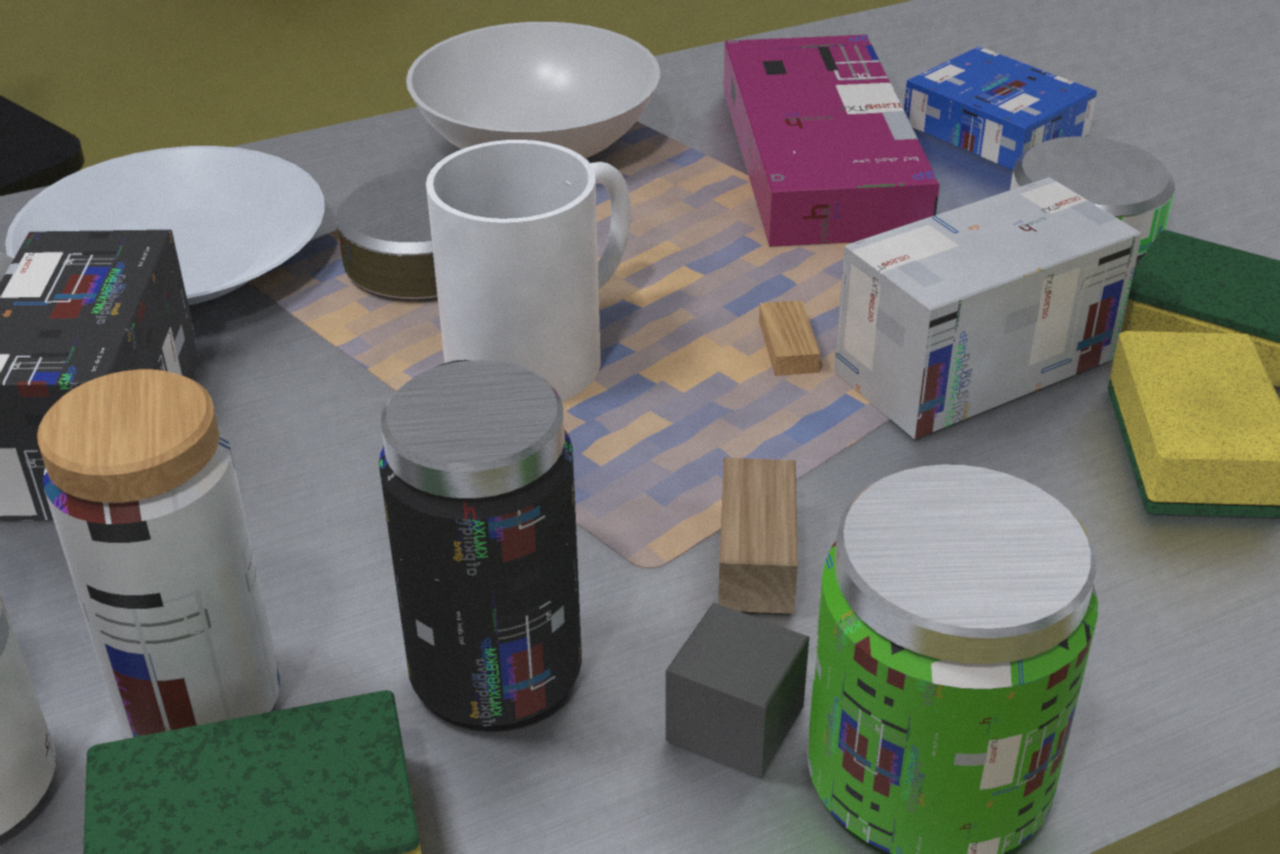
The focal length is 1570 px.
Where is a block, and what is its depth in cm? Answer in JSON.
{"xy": [789, 338], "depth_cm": 75.9}
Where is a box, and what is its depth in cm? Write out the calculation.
Position in the image: (825, 140)
Edge pixels: (742, 155), (902, 108)
Apparent size = √((902 - 742)² + (155 - 108)²) = 167 px
Real size ≈ 9.6 cm
Depth = focal length · real size / apparent size = 1570 · 9.6 / 167 = 90.3 cm
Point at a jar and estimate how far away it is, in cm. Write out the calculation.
Position in the image: (949, 659)
Edge pixels: (816, 649), (1083, 672)
Apparent size = √((1083 - 816)² + (672 - 649)²) = 268 px
Real size ≈ 8.4 cm
Depth = focal length · real size / apparent size = 1570 · 8.4 / 268 = 49.2 cm
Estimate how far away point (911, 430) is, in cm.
71.3
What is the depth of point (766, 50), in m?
0.96
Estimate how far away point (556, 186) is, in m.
0.74
